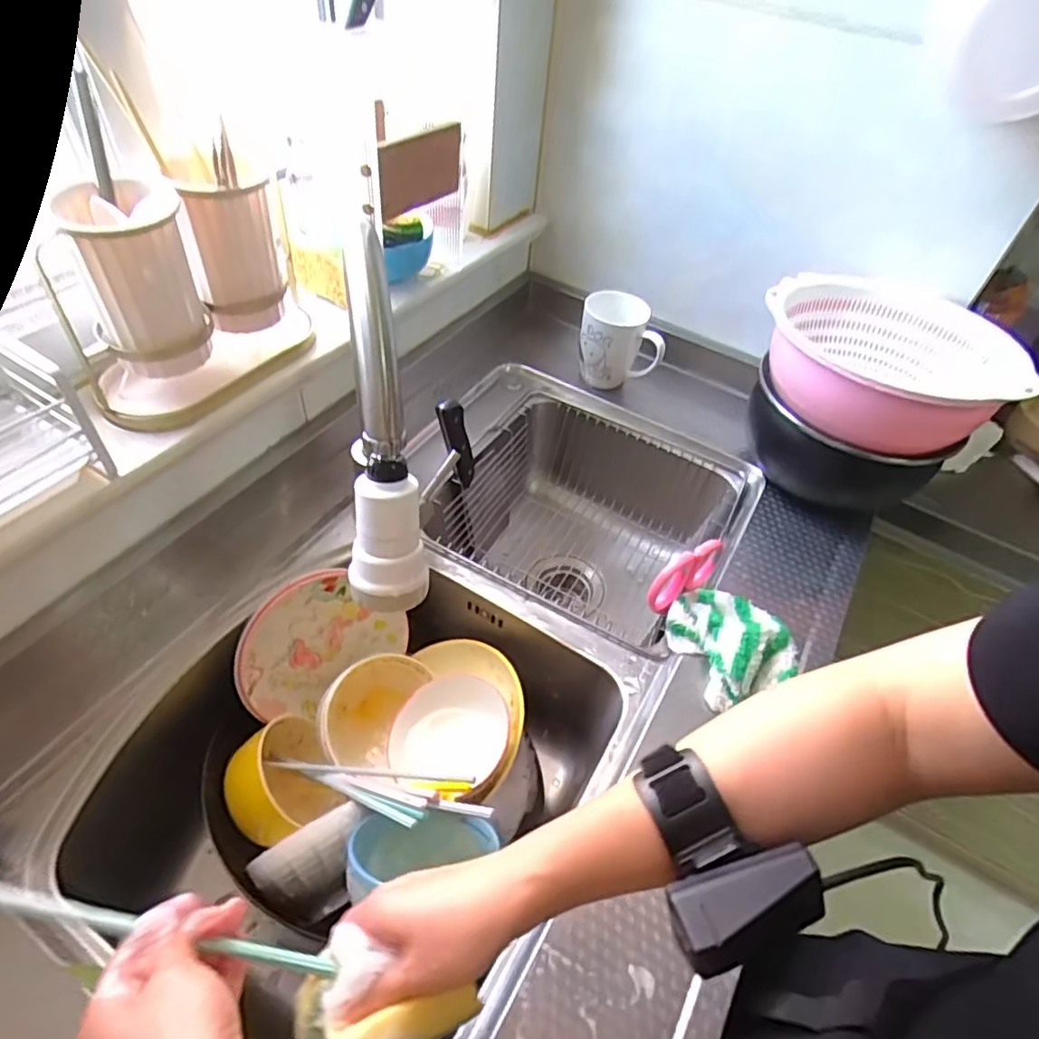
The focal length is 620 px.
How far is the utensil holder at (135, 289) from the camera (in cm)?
48.9
